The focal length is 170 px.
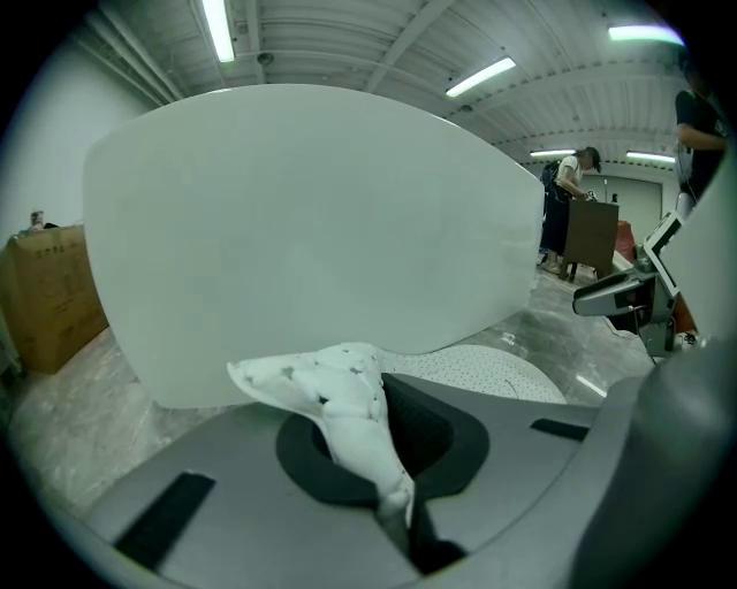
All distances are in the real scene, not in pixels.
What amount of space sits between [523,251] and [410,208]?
1.705ft

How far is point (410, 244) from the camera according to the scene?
0.302 metres

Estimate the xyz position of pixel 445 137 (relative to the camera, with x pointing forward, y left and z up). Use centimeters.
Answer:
(26.2, -14.5, 30.5)

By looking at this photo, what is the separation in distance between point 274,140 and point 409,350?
18.10 inches

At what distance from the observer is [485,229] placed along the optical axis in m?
0.375

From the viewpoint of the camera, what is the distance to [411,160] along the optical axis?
0.834 feet

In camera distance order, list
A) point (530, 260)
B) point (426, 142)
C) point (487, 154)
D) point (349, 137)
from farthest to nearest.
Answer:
point (530, 260)
point (487, 154)
point (426, 142)
point (349, 137)

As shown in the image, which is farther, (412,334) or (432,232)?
(412,334)

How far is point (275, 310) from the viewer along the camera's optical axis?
244mm

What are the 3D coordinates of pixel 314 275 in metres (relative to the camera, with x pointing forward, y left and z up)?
(0.253, 0.085, 0.023)

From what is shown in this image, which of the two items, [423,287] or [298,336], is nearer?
[298,336]

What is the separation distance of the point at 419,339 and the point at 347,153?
0.392 meters

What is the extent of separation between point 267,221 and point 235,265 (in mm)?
75

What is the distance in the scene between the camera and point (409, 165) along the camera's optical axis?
0.839 ft

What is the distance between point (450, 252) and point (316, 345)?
32.5 cm

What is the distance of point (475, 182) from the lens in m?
0.321

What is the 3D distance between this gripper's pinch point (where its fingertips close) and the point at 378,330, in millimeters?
224

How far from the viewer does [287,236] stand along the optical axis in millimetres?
221

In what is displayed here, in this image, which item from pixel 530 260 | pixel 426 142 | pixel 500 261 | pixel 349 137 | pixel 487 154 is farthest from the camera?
pixel 530 260

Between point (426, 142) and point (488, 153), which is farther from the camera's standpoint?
point (488, 153)

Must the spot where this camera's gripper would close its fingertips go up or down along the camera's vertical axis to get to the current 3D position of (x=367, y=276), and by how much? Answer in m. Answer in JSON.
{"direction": "up", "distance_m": 0.077}

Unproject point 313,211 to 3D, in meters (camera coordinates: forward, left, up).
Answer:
(0.225, 0.081, 0.113)

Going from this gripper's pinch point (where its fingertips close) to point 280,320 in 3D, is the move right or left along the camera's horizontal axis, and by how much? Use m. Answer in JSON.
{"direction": "left", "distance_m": 0.150}

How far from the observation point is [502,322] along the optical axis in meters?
0.555

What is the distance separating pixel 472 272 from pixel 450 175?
0.232 m

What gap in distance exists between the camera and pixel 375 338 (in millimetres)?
335

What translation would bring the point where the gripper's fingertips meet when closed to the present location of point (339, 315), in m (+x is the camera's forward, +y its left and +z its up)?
(0.179, 0.063, 0.011)
